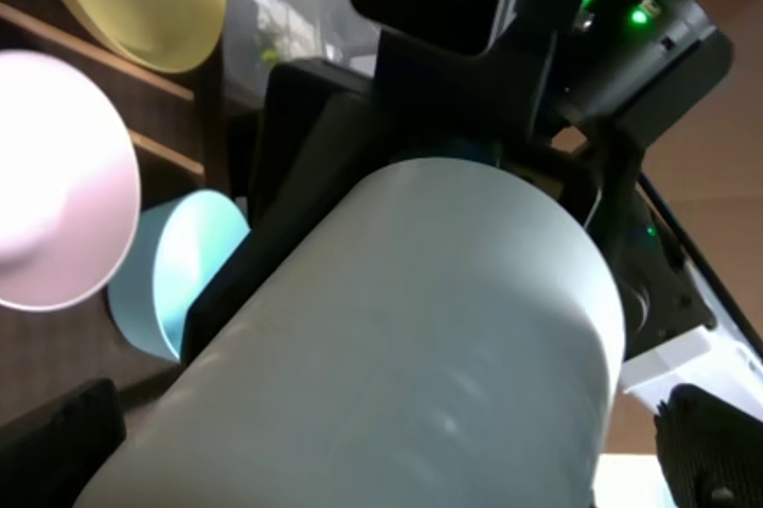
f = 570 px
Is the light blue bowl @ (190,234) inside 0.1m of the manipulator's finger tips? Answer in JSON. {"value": false}
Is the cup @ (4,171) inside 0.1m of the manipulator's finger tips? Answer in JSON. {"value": false}
